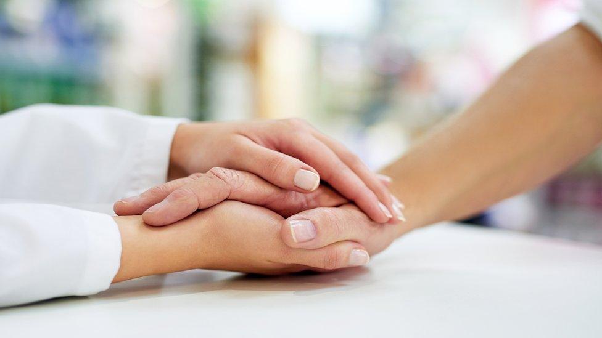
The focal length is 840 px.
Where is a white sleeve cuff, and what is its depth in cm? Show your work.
Position in the image: (99, 253)
Opposite edges: (94, 293), (104, 214)
Size in pixels = √((104 − 94)² + (293 − 214)²) = 80 px
Physical size ≈ 5.5 cm
Distance from the camera = focal length × physical size / size in pixels = 840 × 5.5 / 80 = 57.8 cm
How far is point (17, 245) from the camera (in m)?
0.557
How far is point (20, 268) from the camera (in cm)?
54.9
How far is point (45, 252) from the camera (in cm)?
55.7
